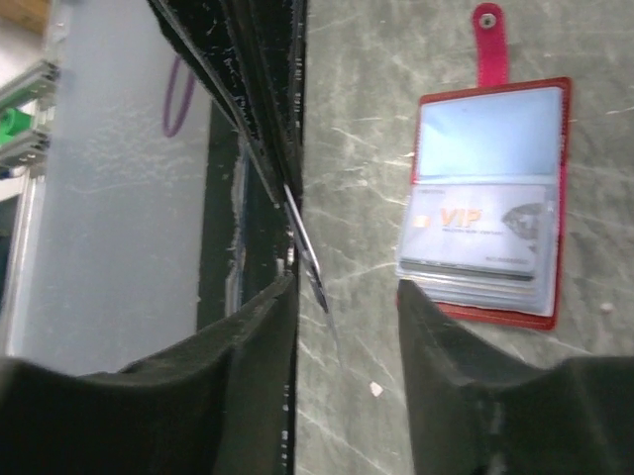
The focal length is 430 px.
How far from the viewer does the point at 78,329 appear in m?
0.56

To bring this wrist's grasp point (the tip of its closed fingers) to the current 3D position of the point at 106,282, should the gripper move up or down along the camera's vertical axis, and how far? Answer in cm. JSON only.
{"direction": "down", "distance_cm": 3.6}

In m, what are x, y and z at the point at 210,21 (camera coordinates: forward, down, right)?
(0.114, -0.056, -0.027)

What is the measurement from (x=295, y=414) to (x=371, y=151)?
218 millimetres

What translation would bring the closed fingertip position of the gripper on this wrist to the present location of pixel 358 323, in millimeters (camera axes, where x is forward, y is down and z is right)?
(175, 47, 22)

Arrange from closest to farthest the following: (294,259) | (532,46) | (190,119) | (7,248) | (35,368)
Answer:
(35,368)
(532,46)
(294,259)
(190,119)
(7,248)

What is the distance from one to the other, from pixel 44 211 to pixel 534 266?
69.4 cm

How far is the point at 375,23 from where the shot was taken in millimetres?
361

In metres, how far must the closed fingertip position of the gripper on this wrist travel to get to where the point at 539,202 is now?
0.16

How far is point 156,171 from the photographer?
1.692 feet

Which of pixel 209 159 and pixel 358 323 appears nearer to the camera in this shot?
pixel 358 323

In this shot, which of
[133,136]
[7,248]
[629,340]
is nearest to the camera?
[629,340]

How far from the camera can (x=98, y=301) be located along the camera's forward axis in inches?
21.46

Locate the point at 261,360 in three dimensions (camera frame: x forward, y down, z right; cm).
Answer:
(8.6, 2.4, -1.1)

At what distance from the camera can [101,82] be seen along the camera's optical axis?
642mm

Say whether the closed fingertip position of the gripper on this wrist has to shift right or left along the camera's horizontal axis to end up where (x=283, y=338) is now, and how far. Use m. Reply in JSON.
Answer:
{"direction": "left", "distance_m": 0.018}

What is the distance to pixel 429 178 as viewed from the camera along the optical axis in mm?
292

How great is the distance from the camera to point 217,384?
6.5 cm

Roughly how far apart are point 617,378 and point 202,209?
446 mm

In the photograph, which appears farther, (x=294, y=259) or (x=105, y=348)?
(x=105, y=348)

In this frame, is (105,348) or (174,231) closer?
(174,231)

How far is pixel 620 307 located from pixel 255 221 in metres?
0.30

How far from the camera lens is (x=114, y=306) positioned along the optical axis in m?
0.52

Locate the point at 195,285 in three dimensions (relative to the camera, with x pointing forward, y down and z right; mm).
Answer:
(438, 47, -118)

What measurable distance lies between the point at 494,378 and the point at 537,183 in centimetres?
22.1

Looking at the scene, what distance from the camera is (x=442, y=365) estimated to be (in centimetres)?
7.3

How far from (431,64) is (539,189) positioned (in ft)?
0.45
